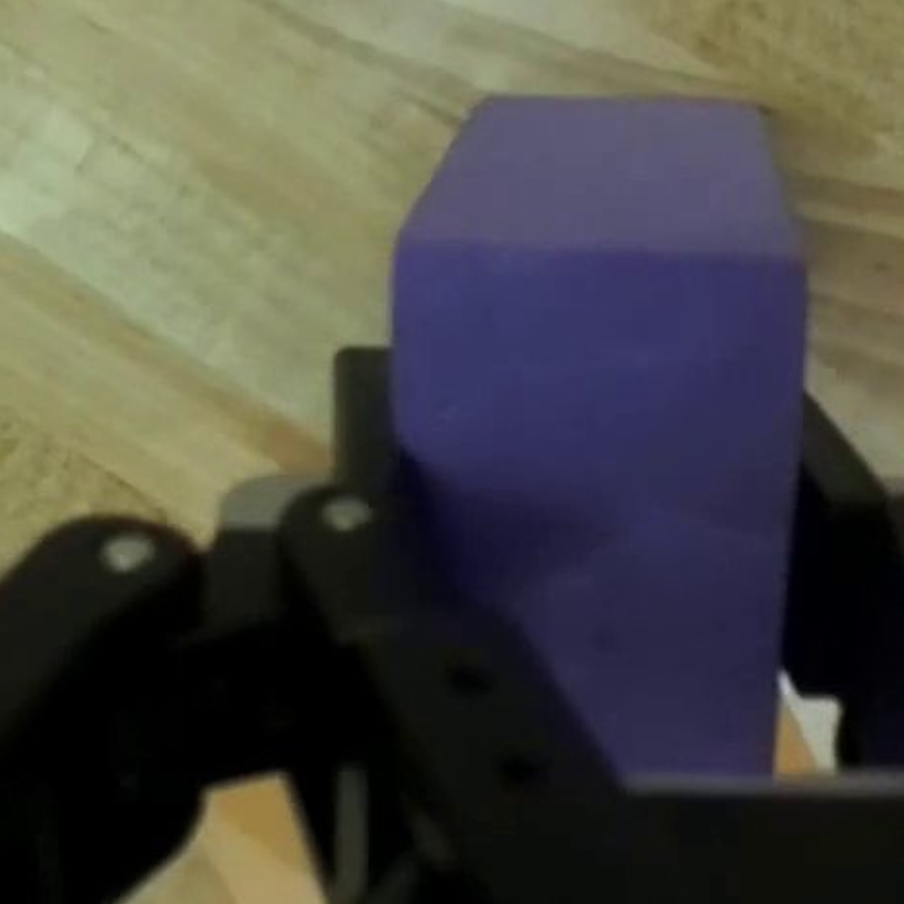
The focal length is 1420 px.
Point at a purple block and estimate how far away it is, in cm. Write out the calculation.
Position in the image: (594, 255)
Edges: (398, 437), (798, 437)
Size in the image = 798 − 398 = 400 px
Physical size ≈ 3.7 cm
Distance = focal length × physical size ÷ size in the image = 1420 × 3.7 ÷ 400 = 13.1 cm
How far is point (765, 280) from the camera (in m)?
0.13
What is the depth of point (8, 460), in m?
0.24
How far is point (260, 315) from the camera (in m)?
0.22
